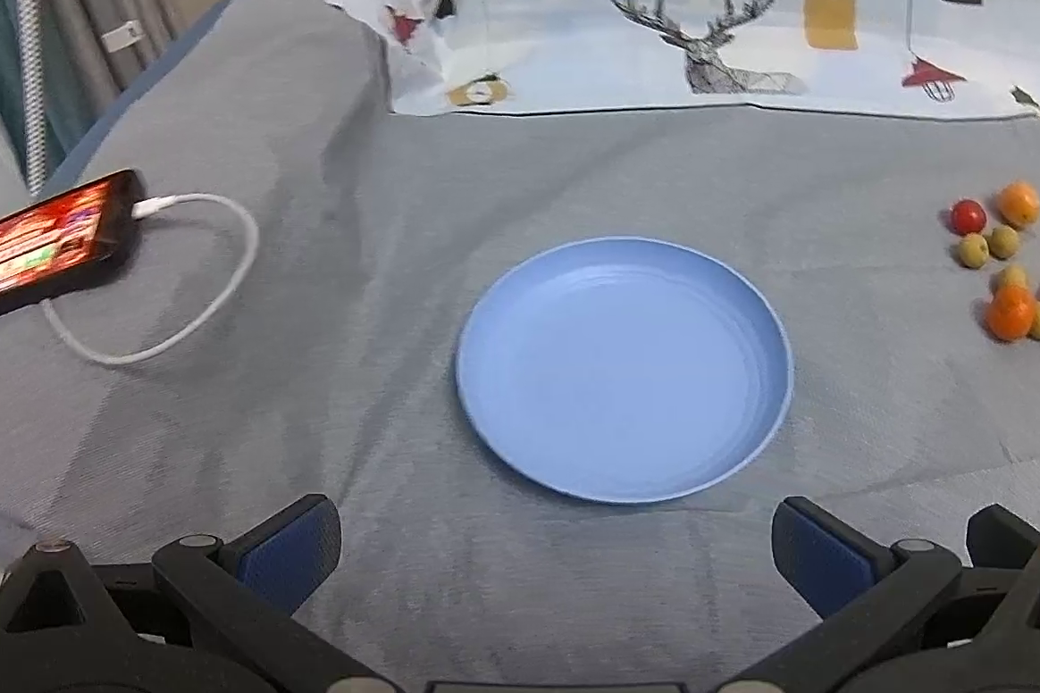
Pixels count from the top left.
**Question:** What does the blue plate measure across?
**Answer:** 19.9 centimeters

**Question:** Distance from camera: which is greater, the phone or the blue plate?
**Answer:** the blue plate

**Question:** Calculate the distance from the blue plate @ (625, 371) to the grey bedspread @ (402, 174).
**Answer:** 26.8 centimeters

